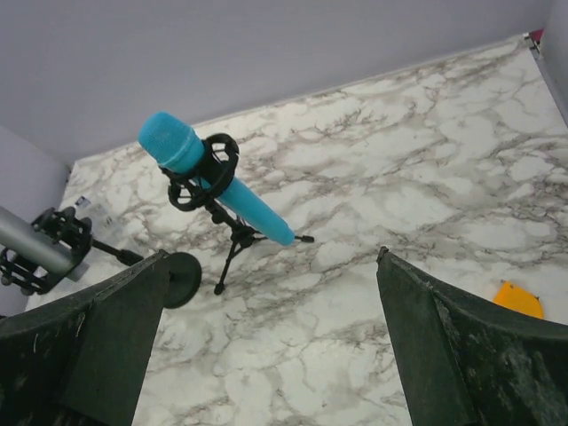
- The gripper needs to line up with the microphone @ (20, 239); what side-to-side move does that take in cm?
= 27.9 left
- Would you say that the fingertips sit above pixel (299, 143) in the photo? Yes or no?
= no
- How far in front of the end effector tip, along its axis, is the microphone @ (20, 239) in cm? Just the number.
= 14.0
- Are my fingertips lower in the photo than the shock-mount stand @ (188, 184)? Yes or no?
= yes
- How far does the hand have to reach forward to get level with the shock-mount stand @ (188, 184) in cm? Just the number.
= 17.4
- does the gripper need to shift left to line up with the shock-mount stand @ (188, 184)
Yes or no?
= yes
